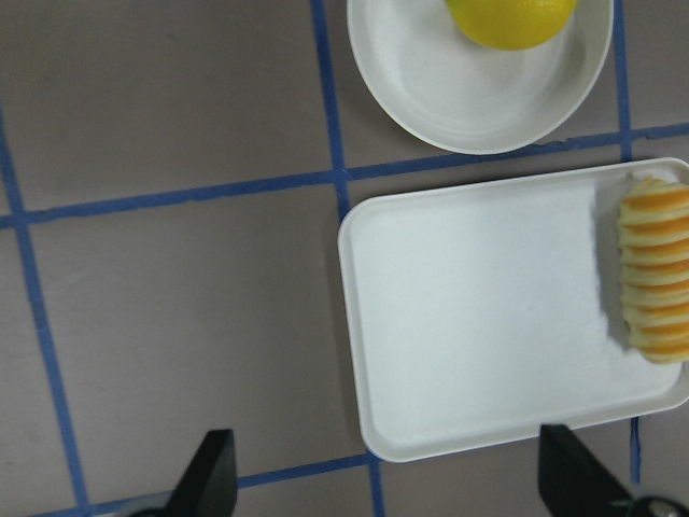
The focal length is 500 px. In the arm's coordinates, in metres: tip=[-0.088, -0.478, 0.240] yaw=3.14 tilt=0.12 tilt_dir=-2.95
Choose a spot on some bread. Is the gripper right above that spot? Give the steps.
Bread: at (654, 210)
Spot straight below the gripper: (326, 304)
Offset right in the picture ≈ 0.251 m
Offset up in the picture ≈ 0.068 m
Picture right, in the arm's axes = (cos(yaw), sin(yaw)) = (cos(3.14), sin(3.14)) = (-1.000, 0.002)
Picture up, in the arm's axes = (-sin(yaw), cos(yaw)) = (-0.002, -1.000)
Move = offset right × picture right + offset up × picture up = 0.251 × (-1.000, 0.002) + 0.068 × (-0.002, -1.000) = (-0.251, -0.067) m
Goal = tip + move = (-0.088, -0.478) + (-0.251, -0.067) = (-0.339, -0.545) m
Length of the move = √((-0.251)² + (-0.067)²) = 0.260 m
Lined up (within 0.02 m)? 0.260 ≥ 0.02, so no
